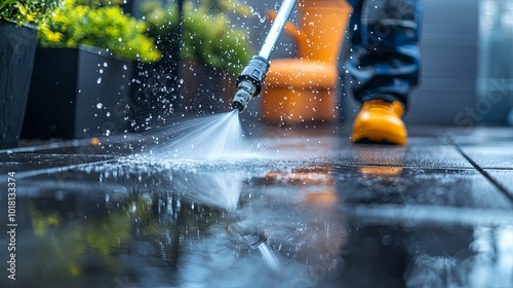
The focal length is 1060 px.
How much distance separates the camera from the metal nozzle connector @ (249, 82)? Use centimetres. Number only.
239

The black planter pot @ (77, 95) and the metal nozzle connector @ (249, 82): distance? Use centimetres. Number only.
86

Which of the two, the black planter pot @ (77, 95) or the point at (164, 12), is further from the camera?
point at (164, 12)

I'd like the distance from the camera to the yellow rubber boot. Use centimetres. Number only.
288

